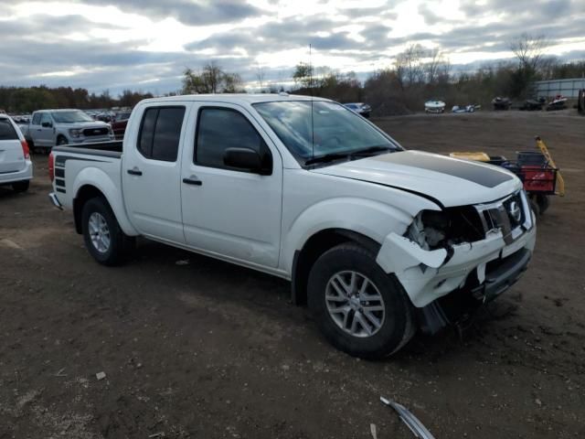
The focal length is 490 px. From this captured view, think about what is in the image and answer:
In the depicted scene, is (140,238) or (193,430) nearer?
(193,430)

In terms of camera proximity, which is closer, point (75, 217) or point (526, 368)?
point (526, 368)

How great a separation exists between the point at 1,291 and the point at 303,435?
13.5 ft

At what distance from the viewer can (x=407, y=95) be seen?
65.8 m

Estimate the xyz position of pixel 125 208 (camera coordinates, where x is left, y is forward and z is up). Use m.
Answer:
(1.87, 5.45, 0.13)

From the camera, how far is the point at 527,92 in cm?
6838

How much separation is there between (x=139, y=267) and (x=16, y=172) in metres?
6.84

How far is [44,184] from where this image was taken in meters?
13.0

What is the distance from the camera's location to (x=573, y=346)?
3727 mm

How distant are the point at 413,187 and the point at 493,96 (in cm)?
8107

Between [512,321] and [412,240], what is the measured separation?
1.68 metres

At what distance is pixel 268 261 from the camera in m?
4.15

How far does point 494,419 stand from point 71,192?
537 centimetres

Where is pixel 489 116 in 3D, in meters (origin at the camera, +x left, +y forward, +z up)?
(-16.19, 39.91, 8.45)

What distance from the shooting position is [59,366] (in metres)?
3.76

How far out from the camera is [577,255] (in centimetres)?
580

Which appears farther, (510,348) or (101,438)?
(510,348)

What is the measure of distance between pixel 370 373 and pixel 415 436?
0.69 metres

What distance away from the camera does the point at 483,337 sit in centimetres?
392

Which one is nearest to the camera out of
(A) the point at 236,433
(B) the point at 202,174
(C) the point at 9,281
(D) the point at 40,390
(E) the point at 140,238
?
(A) the point at 236,433

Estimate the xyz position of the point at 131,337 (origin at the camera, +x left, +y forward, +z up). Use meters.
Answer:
(1.38, 4.16, -1.01)

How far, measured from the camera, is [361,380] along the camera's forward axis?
134 inches

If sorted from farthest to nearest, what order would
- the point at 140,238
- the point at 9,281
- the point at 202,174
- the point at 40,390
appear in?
the point at 140,238
the point at 9,281
the point at 202,174
the point at 40,390
